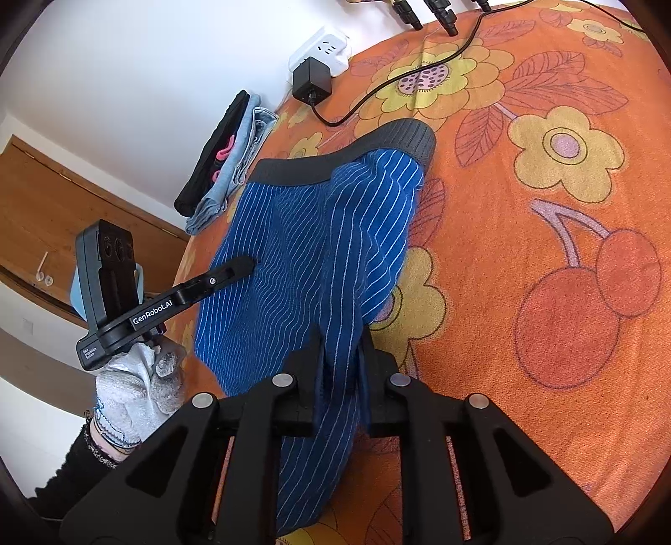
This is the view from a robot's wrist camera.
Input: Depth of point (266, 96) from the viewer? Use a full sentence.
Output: In this image, the depth of point (266, 96) is roughly 17.5 in.
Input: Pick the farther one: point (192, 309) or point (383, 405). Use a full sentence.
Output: Between point (192, 309) and point (383, 405), the one lying at greater depth is point (192, 309).
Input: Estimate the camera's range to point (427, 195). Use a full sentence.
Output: Looking through the camera, point (427, 195) is about 5.3 in away.
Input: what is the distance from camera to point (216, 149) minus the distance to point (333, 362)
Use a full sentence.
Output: The range offset of point (216, 149) beyond point (333, 362) is 11.4 in.
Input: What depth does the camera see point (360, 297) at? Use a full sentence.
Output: The camera is separated from point (360, 297) by 4.2 in.
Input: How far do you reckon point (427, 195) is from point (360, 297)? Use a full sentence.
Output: Going straight from point (427, 195) to point (360, 297) covers 2.8 in.
